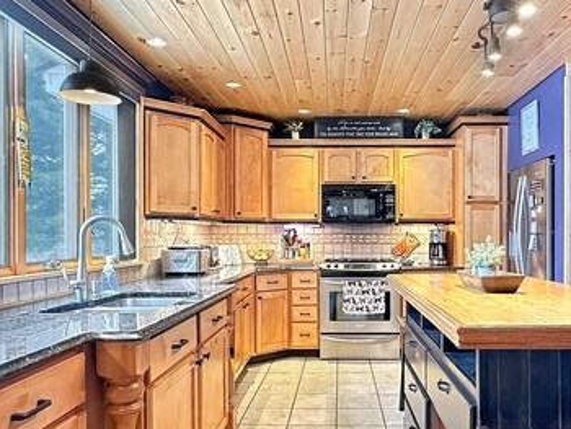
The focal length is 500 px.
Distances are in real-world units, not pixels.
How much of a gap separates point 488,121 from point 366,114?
1271mm

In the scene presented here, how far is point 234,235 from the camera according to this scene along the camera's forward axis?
560 cm

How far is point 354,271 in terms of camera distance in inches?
195

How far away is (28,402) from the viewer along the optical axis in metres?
1.24

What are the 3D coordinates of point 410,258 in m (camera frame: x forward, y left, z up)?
(5.44, -1.40, -0.50)

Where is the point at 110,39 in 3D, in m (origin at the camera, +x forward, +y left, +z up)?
(3.42, 1.08, 1.08)

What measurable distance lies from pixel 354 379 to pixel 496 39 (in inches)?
115

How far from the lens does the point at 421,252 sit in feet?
18.0

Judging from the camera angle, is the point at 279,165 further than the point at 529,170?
Yes

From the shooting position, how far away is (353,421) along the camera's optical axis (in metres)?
3.15

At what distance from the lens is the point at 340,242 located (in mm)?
5615

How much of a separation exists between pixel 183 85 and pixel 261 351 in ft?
8.24

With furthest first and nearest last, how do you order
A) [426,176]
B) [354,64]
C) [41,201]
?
1. [426,176]
2. [354,64]
3. [41,201]

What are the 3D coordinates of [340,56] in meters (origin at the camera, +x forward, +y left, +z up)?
(3.65, -0.41, 1.11)

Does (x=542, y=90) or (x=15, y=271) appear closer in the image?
(x=15, y=271)

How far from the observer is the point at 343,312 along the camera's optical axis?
4.90 meters

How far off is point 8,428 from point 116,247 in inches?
100

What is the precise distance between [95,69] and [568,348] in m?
2.21

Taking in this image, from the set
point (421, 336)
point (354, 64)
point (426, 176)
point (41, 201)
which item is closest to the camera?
point (421, 336)

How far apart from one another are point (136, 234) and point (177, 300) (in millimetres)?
1394

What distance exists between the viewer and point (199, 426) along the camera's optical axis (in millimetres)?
2305

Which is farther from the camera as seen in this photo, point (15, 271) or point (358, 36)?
point (358, 36)

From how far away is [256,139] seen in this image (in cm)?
536
